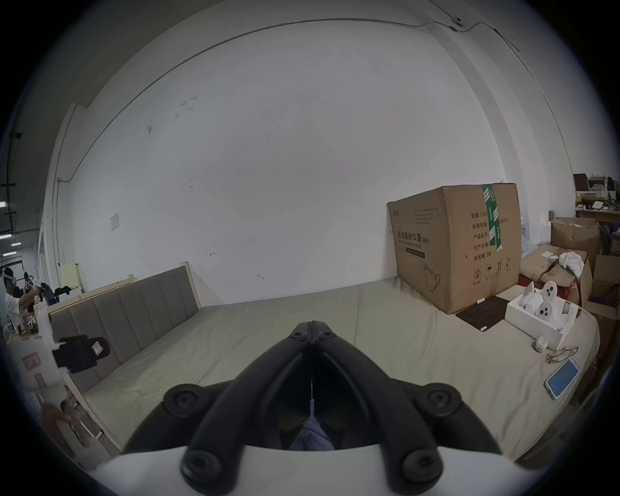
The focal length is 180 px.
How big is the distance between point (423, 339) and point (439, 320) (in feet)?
0.437

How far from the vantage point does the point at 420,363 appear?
0.394 m

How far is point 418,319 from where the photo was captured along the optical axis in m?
0.610

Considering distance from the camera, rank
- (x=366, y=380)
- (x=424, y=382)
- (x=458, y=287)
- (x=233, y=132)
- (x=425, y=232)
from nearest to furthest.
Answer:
1. (x=366, y=380)
2. (x=424, y=382)
3. (x=458, y=287)
4. (x=425, y=232)
5. (x=233, y=132)

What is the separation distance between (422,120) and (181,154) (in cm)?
196.2

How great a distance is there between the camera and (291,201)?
1163mm

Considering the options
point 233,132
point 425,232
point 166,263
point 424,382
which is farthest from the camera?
point 166,263

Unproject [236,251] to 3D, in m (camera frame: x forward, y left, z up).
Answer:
(1.221, 0.517, -0.022)

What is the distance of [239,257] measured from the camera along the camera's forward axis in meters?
1.225

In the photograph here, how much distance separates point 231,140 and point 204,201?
1.621 ft

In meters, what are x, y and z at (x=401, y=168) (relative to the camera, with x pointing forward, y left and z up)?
(1.090, -0.637, 0.553)

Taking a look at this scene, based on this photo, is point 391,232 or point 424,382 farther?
point 391,232

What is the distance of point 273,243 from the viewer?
1201mm

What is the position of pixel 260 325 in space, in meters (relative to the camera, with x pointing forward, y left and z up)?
(0.847, 0.248, -0.388)

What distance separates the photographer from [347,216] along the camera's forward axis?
1156 mm

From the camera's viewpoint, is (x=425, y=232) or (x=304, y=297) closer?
(x=425, y=232)

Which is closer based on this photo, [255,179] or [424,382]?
[424,382]

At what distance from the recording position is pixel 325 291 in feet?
3.852

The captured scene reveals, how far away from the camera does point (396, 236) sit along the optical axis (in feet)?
3.534

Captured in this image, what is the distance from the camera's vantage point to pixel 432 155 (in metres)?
1.054

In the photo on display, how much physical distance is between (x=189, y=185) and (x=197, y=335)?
1092 mm

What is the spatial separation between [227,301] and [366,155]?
4.744 ft

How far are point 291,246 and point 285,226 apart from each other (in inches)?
5.36
